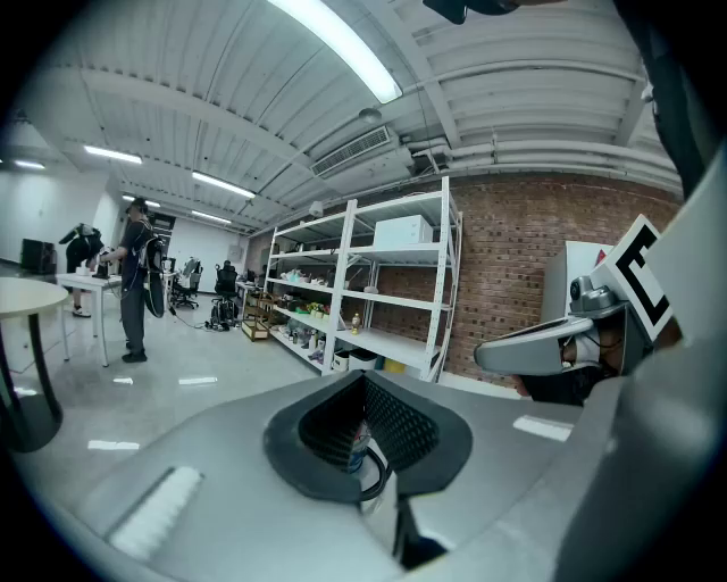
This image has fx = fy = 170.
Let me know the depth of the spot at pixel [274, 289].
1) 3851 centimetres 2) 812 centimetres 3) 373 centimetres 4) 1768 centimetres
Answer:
3)
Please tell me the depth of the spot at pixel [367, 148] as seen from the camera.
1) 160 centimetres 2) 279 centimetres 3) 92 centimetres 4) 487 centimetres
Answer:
1)
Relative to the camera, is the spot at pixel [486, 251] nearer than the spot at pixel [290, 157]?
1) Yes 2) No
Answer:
1)
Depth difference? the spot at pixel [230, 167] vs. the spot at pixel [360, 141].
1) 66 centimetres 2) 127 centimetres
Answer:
1)
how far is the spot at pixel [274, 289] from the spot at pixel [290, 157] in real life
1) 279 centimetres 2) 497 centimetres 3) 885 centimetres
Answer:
1)
